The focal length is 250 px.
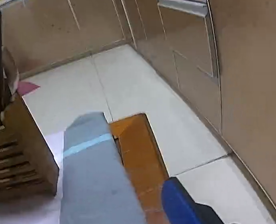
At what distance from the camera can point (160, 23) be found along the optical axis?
3.673ft

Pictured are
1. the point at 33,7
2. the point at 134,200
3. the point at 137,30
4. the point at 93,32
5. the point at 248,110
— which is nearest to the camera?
the point at 134,200

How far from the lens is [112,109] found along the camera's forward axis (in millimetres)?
1341

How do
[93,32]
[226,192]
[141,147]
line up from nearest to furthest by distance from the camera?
[141,147]
[226,192]
[93,32]

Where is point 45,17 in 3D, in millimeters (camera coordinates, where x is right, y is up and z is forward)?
(-786, 853, 1958)

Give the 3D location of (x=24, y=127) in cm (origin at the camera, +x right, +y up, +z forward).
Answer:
(-13.7, -1.9, 27.7)

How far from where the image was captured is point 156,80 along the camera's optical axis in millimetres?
1505

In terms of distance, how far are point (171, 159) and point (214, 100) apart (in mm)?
277

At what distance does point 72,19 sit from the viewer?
2.039m

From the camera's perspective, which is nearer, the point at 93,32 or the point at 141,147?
the point at 141,147

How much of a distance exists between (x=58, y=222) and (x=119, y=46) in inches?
84.17

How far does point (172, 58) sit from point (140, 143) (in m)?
0.854

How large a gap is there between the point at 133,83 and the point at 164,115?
443 mm

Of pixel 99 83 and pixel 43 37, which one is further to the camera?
pixel 43 37

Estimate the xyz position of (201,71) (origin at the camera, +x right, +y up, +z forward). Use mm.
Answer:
(239, 145, 882)

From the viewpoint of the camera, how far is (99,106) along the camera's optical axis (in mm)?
1400

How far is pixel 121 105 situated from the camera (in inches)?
53.37

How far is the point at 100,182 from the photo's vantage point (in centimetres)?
30.5

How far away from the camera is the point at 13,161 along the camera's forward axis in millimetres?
268

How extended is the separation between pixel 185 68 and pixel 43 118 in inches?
35.66

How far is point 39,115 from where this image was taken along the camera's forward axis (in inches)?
57.70

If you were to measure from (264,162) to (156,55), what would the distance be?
957 millimetres

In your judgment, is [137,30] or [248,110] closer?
[248,110]
